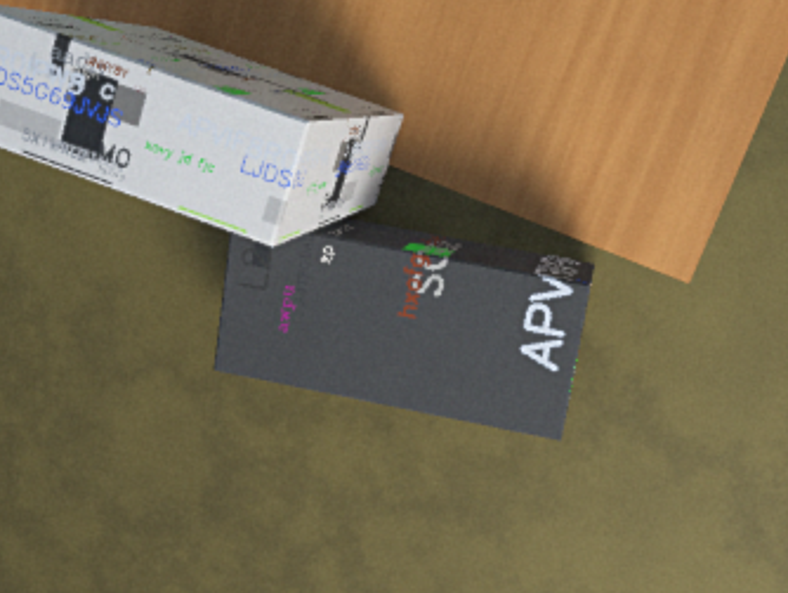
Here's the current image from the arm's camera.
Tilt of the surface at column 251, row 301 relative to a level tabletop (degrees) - 0°
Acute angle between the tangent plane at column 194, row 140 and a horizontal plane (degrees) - 0°
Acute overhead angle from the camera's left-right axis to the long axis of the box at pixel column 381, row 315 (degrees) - 9°
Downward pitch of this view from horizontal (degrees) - 75°
